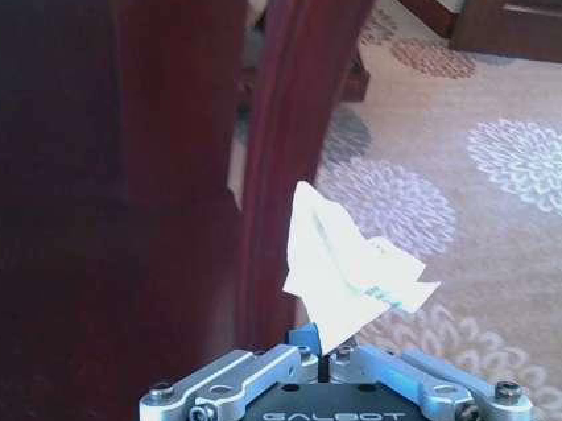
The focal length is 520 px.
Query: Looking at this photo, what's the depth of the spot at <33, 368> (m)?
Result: 0.652 m
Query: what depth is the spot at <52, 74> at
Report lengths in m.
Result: 0.730 m
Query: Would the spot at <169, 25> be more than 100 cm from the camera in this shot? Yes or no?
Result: no
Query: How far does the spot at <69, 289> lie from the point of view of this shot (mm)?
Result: 746 mm
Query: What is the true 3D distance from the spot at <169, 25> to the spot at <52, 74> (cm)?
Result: 17.9 cm
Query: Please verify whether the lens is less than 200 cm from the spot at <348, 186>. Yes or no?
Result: yes
